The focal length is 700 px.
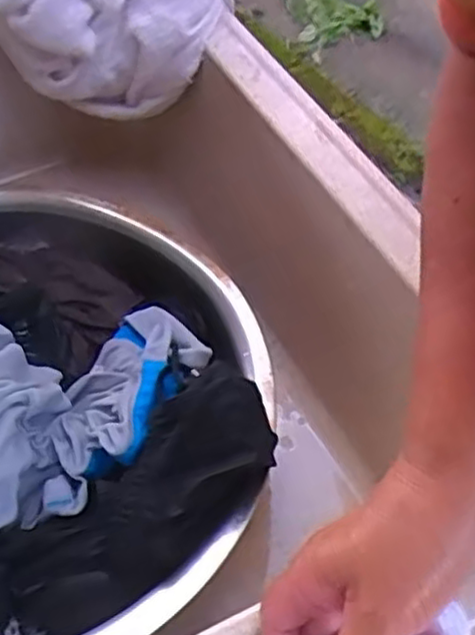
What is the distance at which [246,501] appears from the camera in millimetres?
438

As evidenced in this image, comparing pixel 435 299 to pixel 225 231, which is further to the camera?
pixel 225 231

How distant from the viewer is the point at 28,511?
49.0cm

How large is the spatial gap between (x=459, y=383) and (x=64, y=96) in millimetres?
444

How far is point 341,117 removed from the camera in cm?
177.1

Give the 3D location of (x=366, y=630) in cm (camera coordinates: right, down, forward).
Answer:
(5.5, 13.5, 30.4)

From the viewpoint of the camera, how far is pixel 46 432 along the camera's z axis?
494mm

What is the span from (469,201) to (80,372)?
338mm

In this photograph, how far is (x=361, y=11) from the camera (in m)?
2.101

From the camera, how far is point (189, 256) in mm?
575

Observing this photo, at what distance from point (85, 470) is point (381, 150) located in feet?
4.600

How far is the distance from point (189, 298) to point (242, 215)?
0.125 metres

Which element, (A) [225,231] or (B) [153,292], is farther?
(A) [225,231]

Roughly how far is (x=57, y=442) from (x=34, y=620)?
120 mm

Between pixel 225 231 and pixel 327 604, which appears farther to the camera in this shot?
pixel 225 231

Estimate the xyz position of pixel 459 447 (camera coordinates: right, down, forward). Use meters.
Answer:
(0.095, 0.057, 0.313)

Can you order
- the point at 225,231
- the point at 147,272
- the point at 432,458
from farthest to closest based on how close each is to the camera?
the point at 225,231, the point at 147,272, the point at 432,458

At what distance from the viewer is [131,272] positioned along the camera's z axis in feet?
1.969

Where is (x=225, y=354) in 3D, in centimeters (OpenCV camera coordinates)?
(-1.1, 3.0, 56.6)

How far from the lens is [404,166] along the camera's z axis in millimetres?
1688

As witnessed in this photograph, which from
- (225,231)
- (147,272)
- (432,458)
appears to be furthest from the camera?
(225,231)

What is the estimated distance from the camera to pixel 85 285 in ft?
1.920

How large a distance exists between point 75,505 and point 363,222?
27.3 cm
